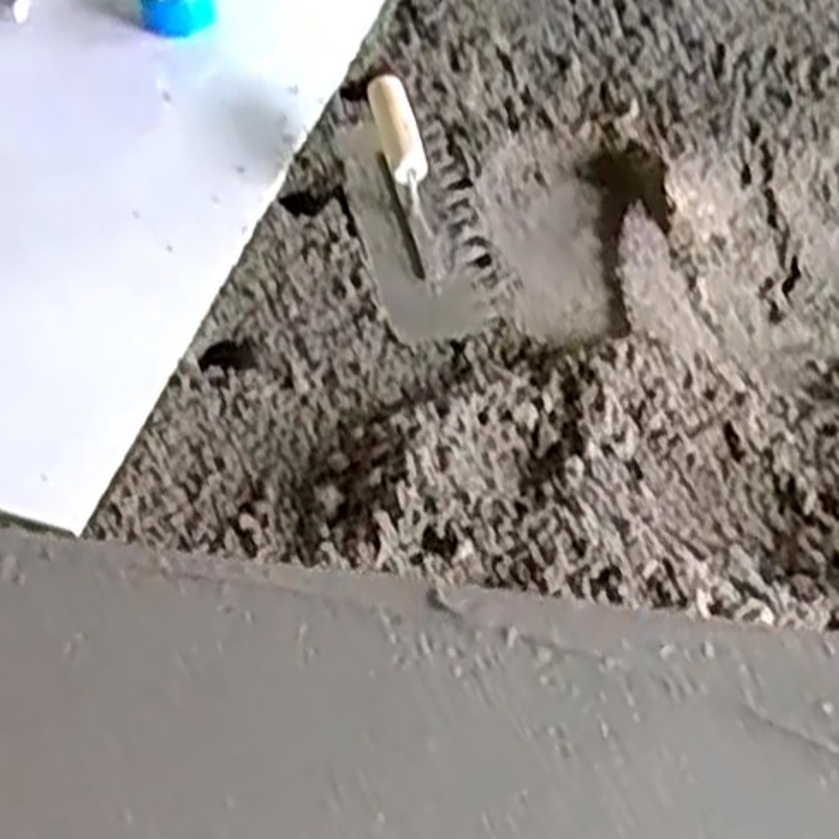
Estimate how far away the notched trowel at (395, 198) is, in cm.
114.3
